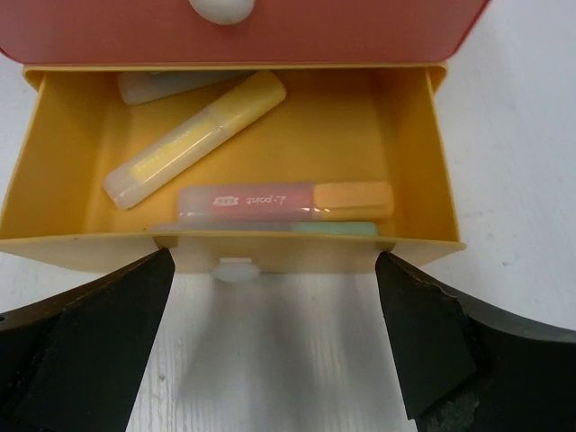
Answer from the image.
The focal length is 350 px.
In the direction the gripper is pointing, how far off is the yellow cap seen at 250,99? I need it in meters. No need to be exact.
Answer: Roughly 0.10 meters
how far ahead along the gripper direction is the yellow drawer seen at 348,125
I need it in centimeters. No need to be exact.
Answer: Roughly 10 centimeters
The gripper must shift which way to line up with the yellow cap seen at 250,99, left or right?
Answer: Left
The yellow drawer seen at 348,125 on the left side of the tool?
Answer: No
